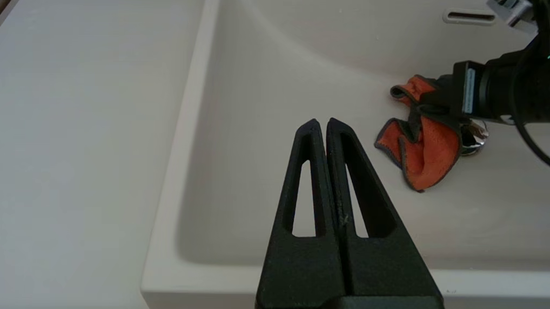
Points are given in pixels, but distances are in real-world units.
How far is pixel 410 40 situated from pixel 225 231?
0.334 metres

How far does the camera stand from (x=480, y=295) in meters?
0.197

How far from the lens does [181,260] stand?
0.673 ft

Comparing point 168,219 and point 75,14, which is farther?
point 75,14

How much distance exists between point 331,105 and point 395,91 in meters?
0.087

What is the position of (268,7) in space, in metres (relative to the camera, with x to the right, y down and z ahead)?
(-0.007, -0.178, 0.418)

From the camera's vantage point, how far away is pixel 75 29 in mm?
403

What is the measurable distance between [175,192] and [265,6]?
28.3 centimetres

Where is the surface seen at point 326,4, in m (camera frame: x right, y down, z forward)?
(0.063, -0.181, 0.414)

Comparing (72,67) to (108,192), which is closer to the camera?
(108,192)

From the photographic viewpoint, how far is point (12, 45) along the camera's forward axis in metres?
0.383

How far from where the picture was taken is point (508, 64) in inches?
11.27

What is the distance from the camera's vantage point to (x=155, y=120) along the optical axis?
0.342m

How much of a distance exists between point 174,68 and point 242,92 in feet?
0.265

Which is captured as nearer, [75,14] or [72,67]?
[72,67]

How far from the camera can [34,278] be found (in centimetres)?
26.3

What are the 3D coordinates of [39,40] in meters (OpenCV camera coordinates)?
(-0.258, -0.126, 0.390)

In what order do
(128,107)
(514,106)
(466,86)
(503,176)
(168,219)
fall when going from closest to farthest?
1. (168,219)
2. (514,106)
3. (466,86)
4. (128,107)
5. (503,176)

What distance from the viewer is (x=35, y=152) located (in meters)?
0.316

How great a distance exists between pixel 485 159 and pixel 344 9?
251mm

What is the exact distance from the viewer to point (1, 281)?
0.262 metres

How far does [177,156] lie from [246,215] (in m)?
0.103

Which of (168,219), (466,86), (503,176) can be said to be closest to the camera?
(168,219)
